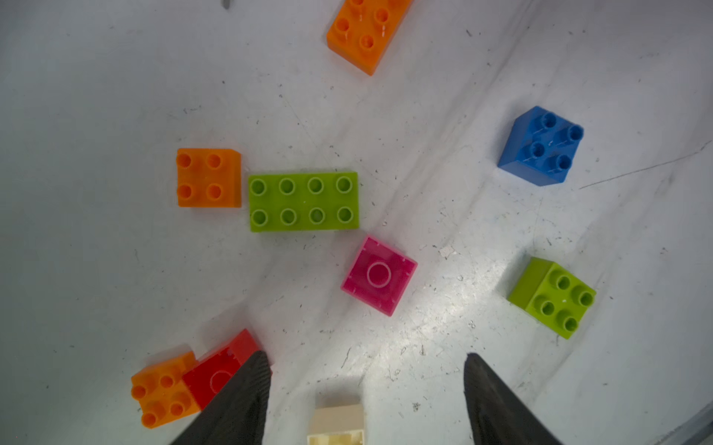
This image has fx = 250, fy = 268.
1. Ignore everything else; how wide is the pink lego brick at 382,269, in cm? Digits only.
3.0
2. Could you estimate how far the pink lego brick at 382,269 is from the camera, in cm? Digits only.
13.6
